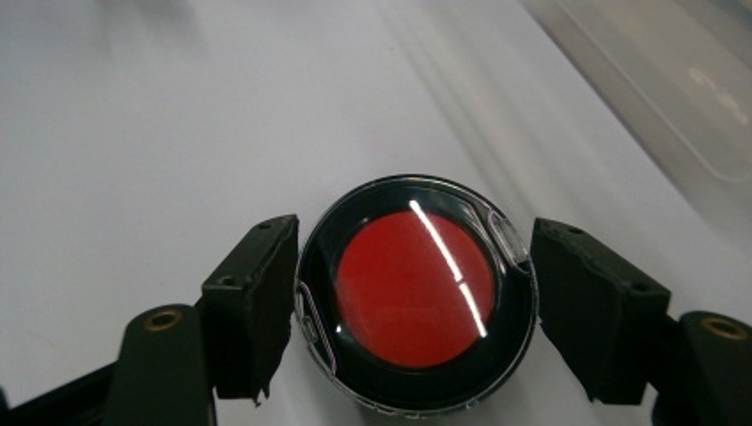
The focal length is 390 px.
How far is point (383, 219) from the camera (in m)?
0.087
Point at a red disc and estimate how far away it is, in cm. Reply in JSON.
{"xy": [414, 274], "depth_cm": 8.3}
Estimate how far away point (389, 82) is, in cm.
16.4
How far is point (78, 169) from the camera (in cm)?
14.9
